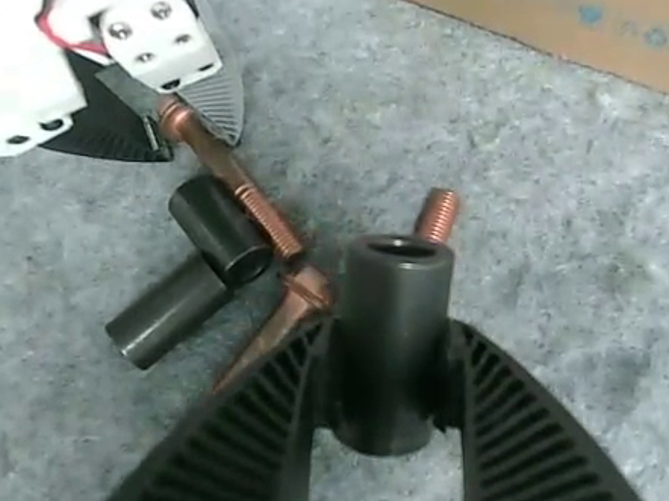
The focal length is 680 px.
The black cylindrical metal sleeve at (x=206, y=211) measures 17 mm across.
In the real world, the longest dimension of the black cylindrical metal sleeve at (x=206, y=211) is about 38 mm.
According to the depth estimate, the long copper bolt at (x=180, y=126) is 228 mm from the camera.
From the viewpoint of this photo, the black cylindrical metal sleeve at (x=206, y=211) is 210 mm away.
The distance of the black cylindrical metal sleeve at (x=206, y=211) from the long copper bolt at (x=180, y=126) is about 36 mm.
